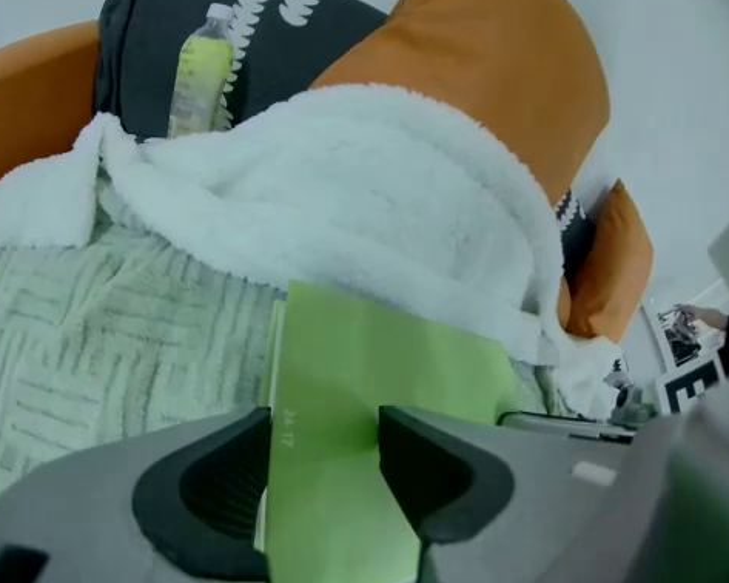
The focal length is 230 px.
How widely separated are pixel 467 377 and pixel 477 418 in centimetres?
3.2

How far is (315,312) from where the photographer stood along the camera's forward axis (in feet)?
0.398

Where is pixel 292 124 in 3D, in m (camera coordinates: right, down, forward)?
(-0.054, -0.135, 0.157)

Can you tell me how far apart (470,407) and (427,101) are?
233 mm

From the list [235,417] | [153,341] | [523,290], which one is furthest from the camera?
[523,290]

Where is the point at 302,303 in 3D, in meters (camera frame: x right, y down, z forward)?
(-0.033, 0.006, 0.121)

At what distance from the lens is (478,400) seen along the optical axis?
0.162 meters

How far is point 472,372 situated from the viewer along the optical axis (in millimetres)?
168

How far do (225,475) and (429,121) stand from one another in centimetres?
24.0

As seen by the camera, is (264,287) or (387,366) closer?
(387,366)

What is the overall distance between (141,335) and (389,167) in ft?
0.707

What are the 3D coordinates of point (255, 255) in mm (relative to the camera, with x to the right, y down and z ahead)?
(-78, -27, 154)

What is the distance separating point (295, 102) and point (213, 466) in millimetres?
245

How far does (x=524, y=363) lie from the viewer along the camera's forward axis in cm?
37.7

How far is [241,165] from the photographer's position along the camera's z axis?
15.9 cm

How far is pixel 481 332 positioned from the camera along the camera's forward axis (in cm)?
25.6

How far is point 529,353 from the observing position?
14.47 inches

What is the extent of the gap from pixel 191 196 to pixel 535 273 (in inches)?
15.04

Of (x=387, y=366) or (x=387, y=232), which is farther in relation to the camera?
(x=387, y=232)

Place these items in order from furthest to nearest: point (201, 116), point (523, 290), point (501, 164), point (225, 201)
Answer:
1. point (523, 290)
2. point (201, 116)
3. point (501, 164)
4. point (225, 201)

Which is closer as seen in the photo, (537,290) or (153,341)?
(153,341)

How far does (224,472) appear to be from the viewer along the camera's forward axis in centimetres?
5.9

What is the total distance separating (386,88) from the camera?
6.02 inches
